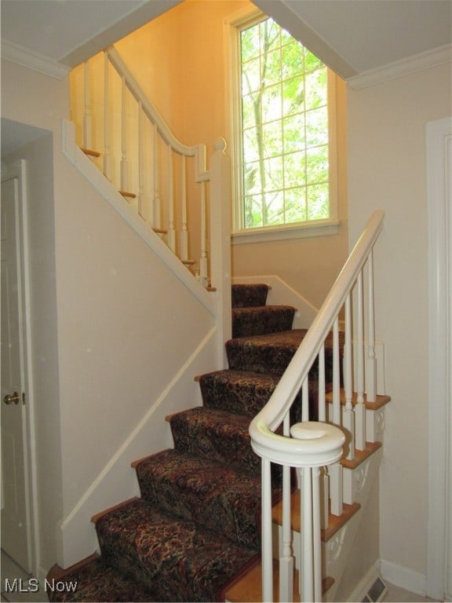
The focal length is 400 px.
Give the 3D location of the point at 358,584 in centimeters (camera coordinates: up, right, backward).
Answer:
(-135, 63, -192)

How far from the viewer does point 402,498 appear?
2.02m

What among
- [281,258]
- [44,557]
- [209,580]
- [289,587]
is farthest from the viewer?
[281,258]

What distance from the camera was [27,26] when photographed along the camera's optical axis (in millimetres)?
1601

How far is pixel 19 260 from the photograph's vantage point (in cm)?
215

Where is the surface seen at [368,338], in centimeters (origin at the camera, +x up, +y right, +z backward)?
(-19, 73, -205)

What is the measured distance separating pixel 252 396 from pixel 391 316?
0.86m

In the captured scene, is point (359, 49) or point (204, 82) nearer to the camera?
point (359, 49)

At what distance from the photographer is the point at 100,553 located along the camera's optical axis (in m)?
2.06

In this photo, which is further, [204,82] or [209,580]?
[204,82]

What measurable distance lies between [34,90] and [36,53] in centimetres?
15

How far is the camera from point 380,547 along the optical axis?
6.87 ft

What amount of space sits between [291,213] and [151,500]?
2.60 m

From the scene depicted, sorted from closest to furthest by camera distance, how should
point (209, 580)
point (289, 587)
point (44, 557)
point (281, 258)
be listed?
point (289, 587)
point (209, 580)
point (44, 557)
point (281, 258)

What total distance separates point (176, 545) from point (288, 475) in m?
0.91

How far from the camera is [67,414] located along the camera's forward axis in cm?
198

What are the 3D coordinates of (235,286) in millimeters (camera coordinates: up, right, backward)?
(119, 81, -3293)

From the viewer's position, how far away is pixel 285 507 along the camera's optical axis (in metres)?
1.22

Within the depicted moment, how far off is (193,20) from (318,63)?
5.58 ft

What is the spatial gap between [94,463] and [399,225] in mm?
1986

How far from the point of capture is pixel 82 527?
6.59ft

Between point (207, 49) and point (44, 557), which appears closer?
point (44, 557)

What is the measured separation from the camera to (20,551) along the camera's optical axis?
2.26m
